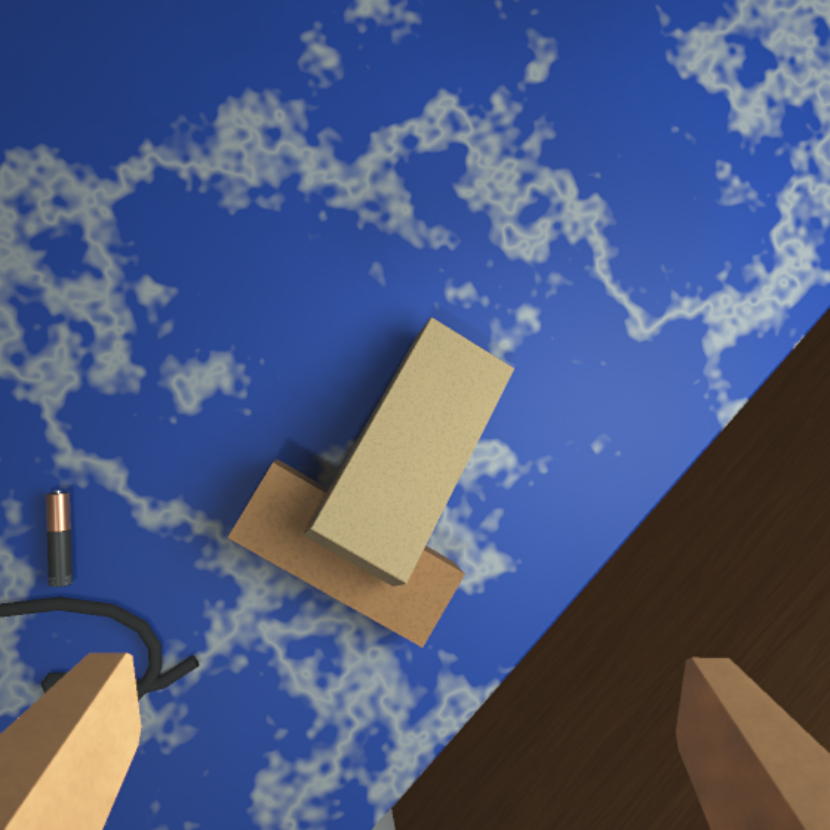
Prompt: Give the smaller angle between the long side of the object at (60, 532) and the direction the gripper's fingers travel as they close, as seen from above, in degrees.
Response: 88

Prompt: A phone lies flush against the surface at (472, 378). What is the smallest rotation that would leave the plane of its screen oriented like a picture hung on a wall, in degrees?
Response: 72

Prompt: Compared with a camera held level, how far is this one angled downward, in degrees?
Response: 83

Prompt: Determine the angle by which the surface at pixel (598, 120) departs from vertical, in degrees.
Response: 90

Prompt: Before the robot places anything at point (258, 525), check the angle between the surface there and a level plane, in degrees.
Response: 0

